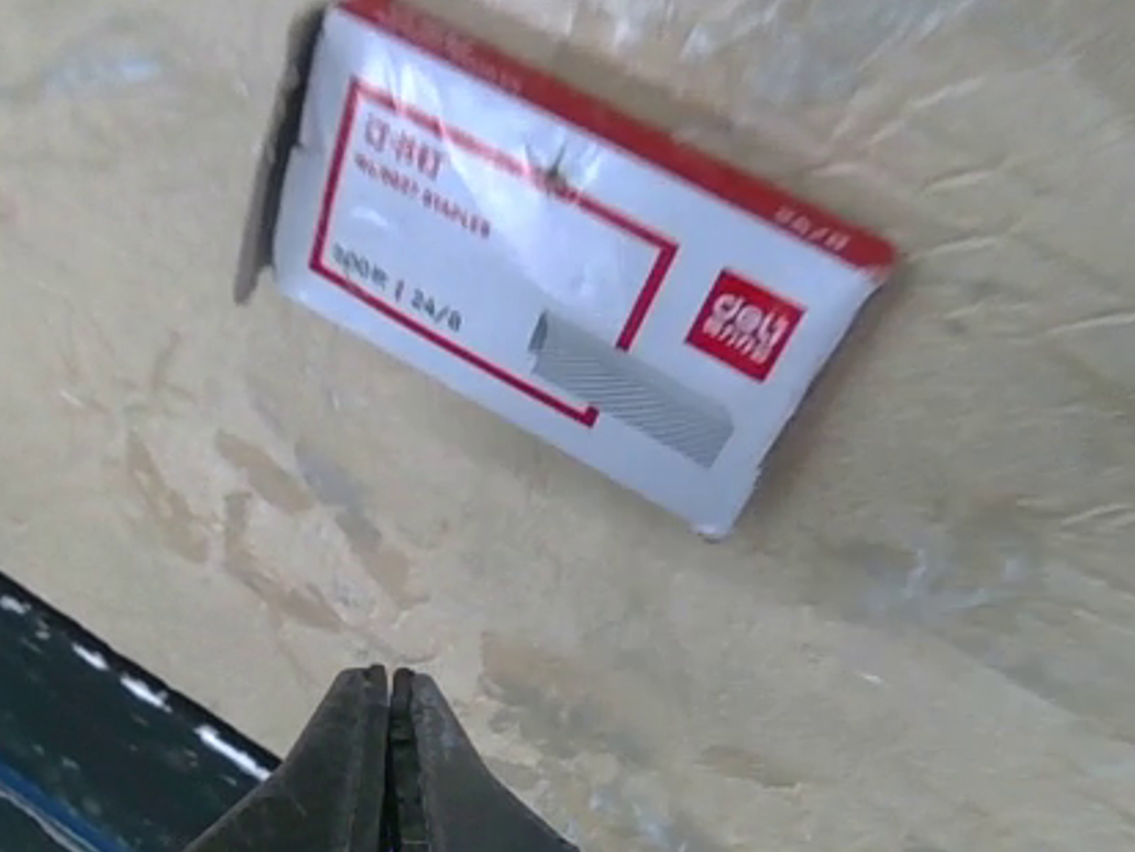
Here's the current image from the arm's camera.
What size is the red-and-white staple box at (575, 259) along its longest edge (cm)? 7.2cm
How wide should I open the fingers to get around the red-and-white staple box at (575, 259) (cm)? 3.9cm
